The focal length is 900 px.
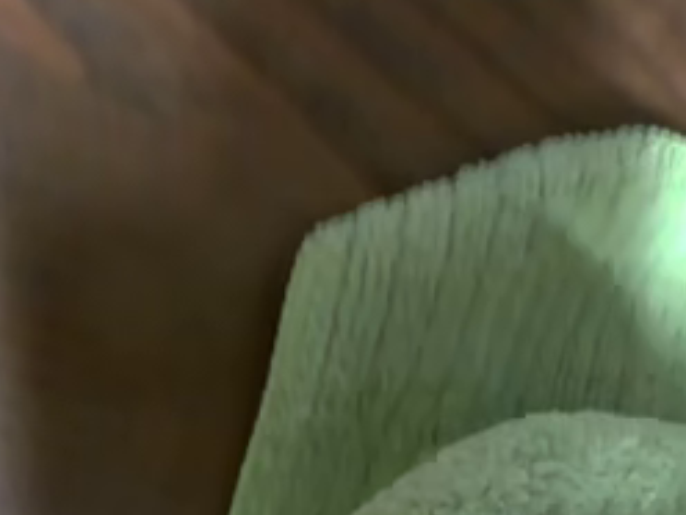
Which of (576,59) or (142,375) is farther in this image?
(576,59)

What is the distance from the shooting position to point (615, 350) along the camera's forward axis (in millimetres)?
174

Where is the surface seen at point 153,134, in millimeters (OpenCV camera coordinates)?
(-29, -19, 145)

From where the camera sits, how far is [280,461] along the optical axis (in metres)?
0.153

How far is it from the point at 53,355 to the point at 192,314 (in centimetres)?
2.2

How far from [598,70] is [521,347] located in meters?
0.058

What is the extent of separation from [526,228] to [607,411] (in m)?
0.041

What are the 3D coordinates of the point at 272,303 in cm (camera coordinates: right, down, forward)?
(-1.1, 0.8, 15.4)

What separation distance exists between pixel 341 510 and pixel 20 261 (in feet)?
0.216

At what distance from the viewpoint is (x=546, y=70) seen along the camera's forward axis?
0.170 meters

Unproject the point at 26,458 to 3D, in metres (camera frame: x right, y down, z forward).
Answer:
(-0.047, 0.030, 0.141)

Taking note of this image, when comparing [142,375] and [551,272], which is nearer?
[142,375]

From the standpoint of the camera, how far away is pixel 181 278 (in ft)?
0.485

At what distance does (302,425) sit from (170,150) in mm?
50

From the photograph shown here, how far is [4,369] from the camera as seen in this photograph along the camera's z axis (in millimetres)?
139

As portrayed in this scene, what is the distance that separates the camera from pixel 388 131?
0.522 feet

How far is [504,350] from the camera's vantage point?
0.165m

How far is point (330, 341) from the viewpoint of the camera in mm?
154

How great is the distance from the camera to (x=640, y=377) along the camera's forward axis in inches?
6.95

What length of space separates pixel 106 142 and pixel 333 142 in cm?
3.7
